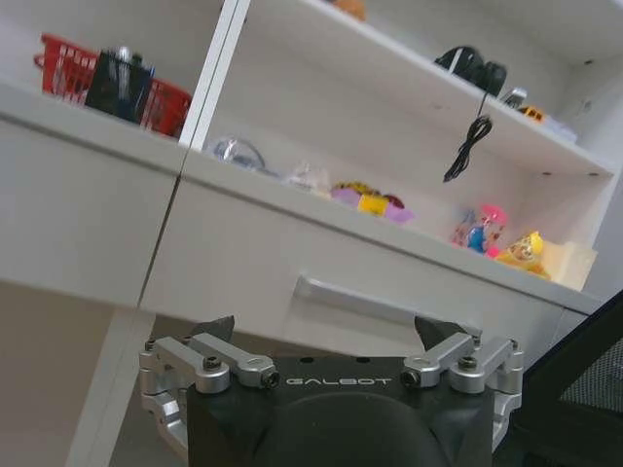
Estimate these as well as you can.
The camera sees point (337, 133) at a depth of 0.959 m.
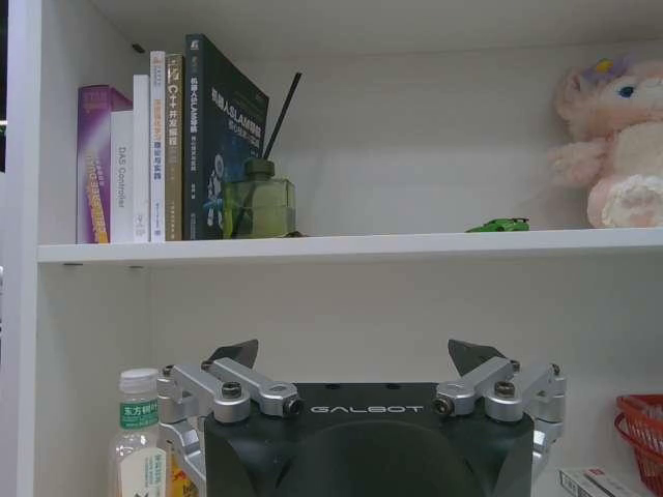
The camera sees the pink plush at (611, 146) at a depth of 0.542 m.
